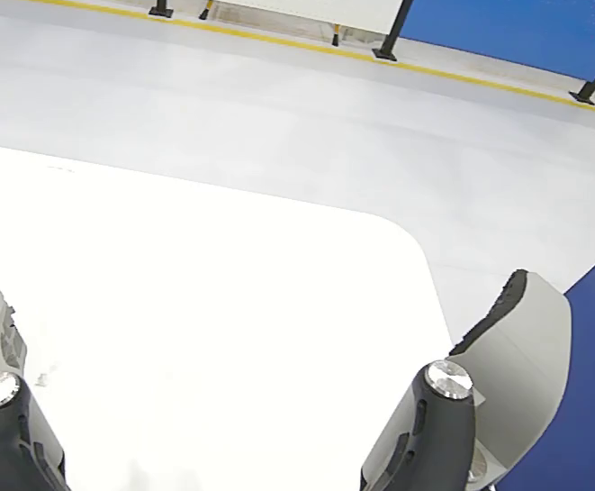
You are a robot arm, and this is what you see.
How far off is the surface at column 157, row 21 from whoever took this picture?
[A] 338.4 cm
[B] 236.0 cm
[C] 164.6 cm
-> [B] 236.0 cm
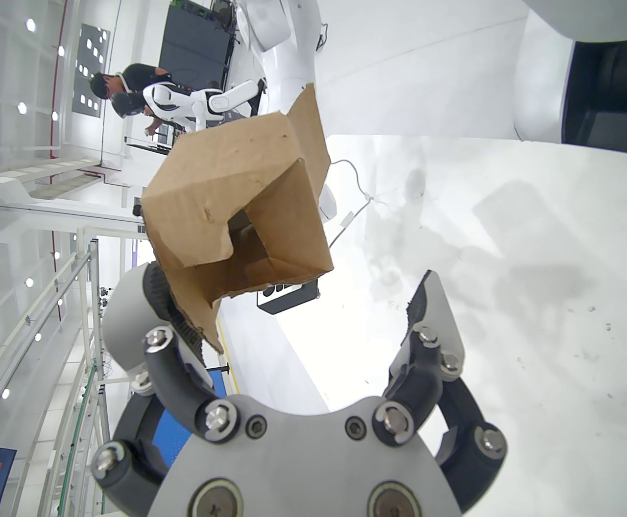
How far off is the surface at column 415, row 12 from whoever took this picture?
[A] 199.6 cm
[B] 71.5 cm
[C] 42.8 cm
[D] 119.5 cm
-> [D] 119.5 cm
